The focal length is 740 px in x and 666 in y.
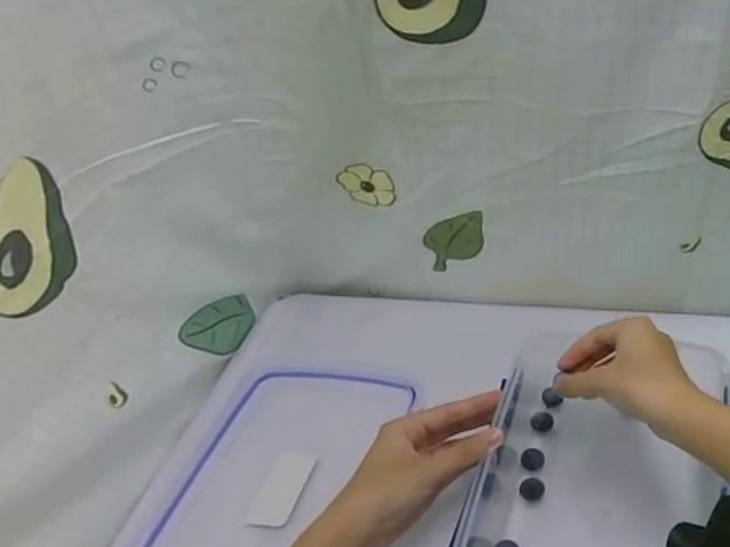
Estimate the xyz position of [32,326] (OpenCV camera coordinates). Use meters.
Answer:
(-0.205, 0.037, 0.568)

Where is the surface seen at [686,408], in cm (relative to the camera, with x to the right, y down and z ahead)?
(19.2, 9.4, 42.5)

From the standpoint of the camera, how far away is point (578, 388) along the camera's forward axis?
20.10 inches

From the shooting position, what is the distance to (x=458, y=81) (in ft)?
1.945

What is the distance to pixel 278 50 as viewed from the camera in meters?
0.583

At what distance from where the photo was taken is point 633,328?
500mm

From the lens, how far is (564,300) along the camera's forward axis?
73.6 centimetres

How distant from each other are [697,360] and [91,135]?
1.553ft

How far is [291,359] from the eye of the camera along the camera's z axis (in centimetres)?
76.4

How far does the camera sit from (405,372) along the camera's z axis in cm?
71.4

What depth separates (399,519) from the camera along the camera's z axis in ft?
1.705

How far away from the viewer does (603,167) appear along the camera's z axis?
0.582m

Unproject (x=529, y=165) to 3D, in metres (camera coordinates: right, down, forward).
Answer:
(0.135, -0.101, 0.614)

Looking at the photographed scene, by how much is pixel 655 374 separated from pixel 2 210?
422 mm

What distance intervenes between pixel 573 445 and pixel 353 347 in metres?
0.244
